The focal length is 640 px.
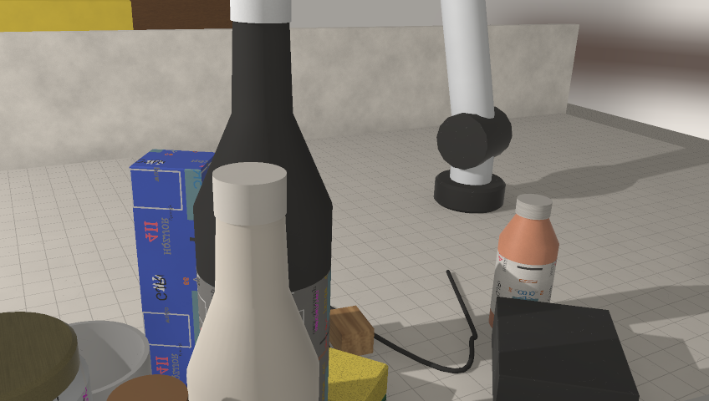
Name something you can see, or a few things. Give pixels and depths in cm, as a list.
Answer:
- block [351,331]: 53.3 cm
- box [557,354]: 48.1 cm
- bottle [526,253]: 54.6 cm

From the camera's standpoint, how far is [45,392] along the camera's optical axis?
270 mm

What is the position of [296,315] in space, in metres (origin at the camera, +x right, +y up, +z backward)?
(-0.026, -0.050, -0.280)

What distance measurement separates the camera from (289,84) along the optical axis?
32.5 centimetres

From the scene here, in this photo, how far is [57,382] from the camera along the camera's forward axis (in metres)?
0.275

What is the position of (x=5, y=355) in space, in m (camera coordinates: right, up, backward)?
(-0.154, -0.068, -0.282)

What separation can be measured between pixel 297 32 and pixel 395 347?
71.7cm

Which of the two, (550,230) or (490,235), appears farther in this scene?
(490,235)

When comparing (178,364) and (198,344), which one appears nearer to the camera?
(198,344)

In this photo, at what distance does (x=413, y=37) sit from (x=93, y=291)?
32.16 inches

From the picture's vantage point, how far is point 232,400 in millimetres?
265

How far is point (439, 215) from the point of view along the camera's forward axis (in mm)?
852

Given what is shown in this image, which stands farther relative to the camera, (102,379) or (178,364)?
(178,364)

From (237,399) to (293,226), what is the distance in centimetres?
9.2

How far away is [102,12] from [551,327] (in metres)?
2.043

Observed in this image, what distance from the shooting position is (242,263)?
258 millimetres

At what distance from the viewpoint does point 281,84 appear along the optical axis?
31.9 centimetres

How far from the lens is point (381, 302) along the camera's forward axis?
0.628m
